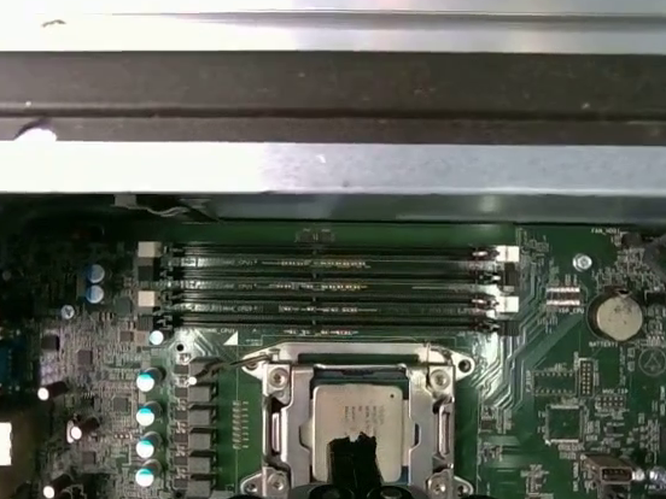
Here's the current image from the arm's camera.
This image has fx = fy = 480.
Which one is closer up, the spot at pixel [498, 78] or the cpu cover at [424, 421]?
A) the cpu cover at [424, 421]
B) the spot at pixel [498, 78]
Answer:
B
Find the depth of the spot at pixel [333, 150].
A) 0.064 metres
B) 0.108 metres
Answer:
A
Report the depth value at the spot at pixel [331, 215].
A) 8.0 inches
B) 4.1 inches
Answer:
A
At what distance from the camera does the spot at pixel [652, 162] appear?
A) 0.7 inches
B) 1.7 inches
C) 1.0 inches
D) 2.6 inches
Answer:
D
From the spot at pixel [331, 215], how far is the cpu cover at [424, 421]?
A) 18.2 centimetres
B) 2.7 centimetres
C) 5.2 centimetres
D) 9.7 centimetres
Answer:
D
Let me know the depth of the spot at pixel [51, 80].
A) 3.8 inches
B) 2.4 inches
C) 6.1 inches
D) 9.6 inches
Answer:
B
